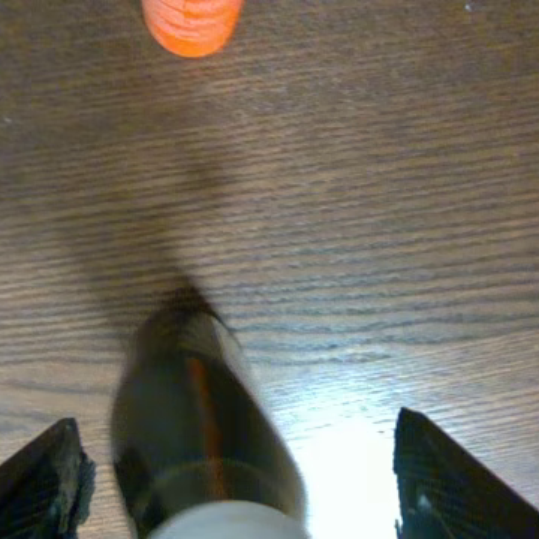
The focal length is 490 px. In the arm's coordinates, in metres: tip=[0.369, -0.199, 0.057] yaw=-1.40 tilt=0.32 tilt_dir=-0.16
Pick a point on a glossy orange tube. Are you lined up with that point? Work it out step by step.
Glossy orange tube: at (190, 24)
Spot straight below the gripper: (217, 446)
Gap right in the picture ≈ -0.003 m
Gap up in the picture ≈ 0.092 m
Picture right, in the arm's axes = (cos(yaw), sin(yaw)) = (cos(-1.40), sin(-1.40)) = (0.170, -0.985)
Picture up, in the arm's axes = (-sin(yaw), cos(yaw)) = (0.985, 0.170)
Move = gap right × picture right + gap up × picture up = -0.003 × (0.170, -0.985) + 0.092 × (0.985, 0.170) = (0.090, 0.019) m
Target = tip + move = (0.369, -0.199) + (0.090, 0.019) = (0.459, -0.180) m
Length of the move = √(0.090² + 0.019²) = 0.092 m
Lined up (within 0.02 m)? 0.092 ≥ 0.02, so no
